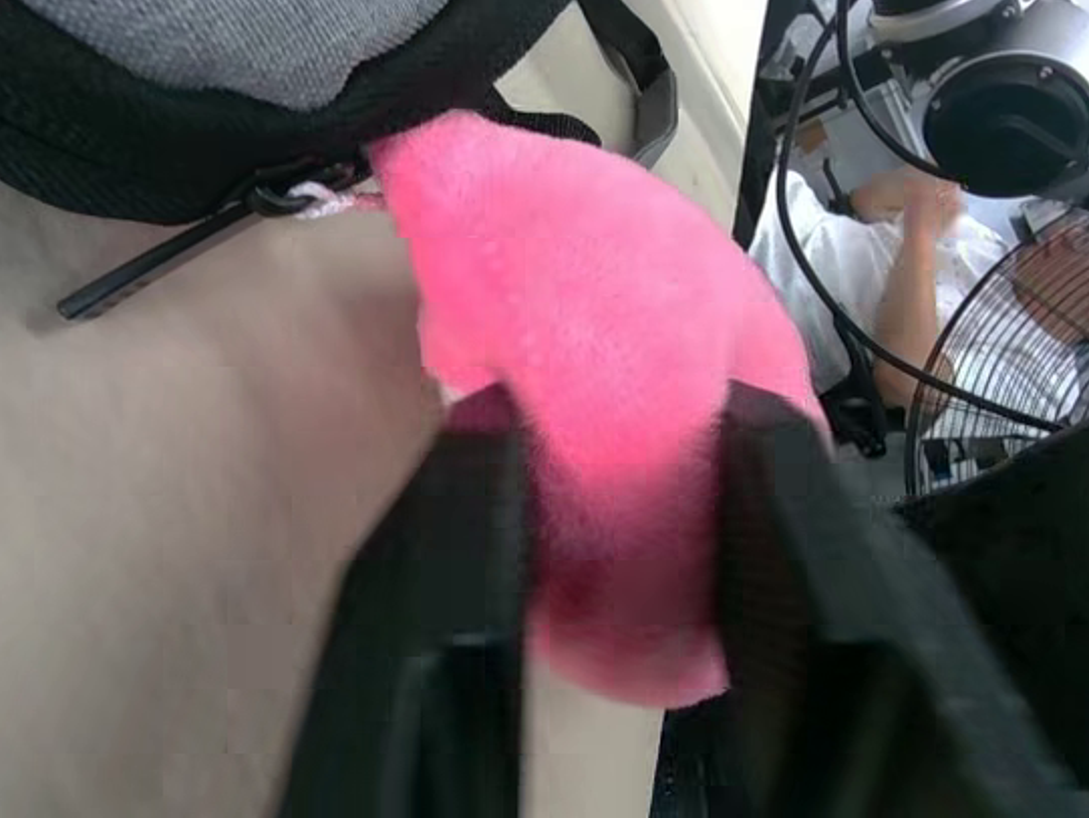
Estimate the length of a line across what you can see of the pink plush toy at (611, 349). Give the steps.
Real size ~ 6.1 cm
Opposite edges: (531, 133), (712, 618)
Apparent size = sqrt((712 - 531)**2 + (618 - 133)**2) = 518 px
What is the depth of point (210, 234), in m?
0.11
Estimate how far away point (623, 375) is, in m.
0.08
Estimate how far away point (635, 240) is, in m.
0.09
